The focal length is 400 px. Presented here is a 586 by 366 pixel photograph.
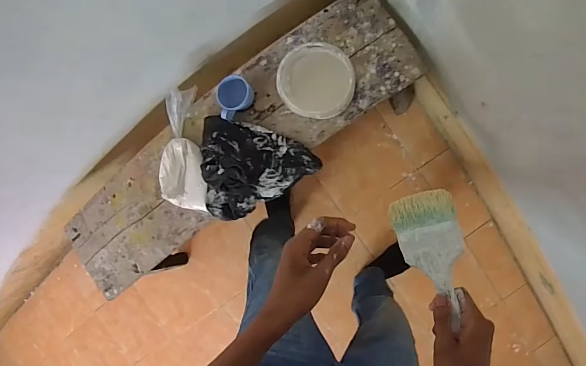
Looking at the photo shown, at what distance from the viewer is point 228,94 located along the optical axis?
2.779 ft

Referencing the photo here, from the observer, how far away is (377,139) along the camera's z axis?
1320 mm

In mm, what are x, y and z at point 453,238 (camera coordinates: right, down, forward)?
(163, 57, 382)

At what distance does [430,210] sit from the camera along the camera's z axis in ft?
1.286

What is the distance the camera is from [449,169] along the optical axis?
1.240m

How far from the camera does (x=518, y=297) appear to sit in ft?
4.100

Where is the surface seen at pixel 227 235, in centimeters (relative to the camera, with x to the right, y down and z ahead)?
(-24.6, 18.9, 145.7)

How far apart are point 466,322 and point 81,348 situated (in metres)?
1.895

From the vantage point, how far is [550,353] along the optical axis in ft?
4.066

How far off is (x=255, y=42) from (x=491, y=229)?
98.9 cm

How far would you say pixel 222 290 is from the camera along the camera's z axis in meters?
1.471

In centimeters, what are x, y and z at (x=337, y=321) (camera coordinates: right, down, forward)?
(16.0, 52.3, 144.3)

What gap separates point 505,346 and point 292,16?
1372 millimetres

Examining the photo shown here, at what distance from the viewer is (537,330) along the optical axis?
123.7 cm

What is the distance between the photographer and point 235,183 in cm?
89.4
